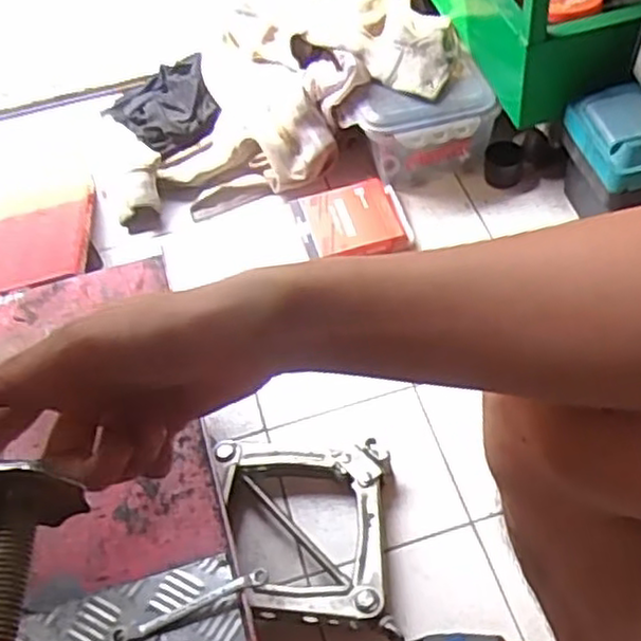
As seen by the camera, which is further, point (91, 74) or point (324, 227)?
point (91, 74)

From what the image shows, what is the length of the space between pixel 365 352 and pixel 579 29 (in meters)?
0.793

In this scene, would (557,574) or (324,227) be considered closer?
(557,574)

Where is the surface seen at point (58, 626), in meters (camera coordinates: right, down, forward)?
(-0.218, 0.256, 0.620)

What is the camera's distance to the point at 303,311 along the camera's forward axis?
0.315 m

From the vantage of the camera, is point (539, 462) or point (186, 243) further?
point (186, 243)

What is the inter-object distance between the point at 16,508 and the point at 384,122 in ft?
2.765

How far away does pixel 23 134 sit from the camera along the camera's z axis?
129.4cm

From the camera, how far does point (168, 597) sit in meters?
0.627

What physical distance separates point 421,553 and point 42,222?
25.97 inches

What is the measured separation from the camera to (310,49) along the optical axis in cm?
109.7

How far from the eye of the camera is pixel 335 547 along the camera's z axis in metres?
0.816

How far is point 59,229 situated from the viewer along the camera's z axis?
1003 mm

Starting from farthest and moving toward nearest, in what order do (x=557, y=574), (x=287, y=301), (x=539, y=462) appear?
(x=557, y=574) > (x=539, y=462) > (x=287, y=301)

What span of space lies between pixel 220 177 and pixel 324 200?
0.172 m

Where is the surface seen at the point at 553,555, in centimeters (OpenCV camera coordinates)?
(14.4, 14.5, 43.8)

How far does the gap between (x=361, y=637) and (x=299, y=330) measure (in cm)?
53.9

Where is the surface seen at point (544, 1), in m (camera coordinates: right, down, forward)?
(0.272, -0.384, 0.902)

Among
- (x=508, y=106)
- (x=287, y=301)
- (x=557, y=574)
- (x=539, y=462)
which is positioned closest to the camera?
(x=287, y=301)

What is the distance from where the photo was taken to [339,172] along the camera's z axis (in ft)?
3.822

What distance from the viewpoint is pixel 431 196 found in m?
1.131

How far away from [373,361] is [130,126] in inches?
38.87

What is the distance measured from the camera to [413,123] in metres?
1.039
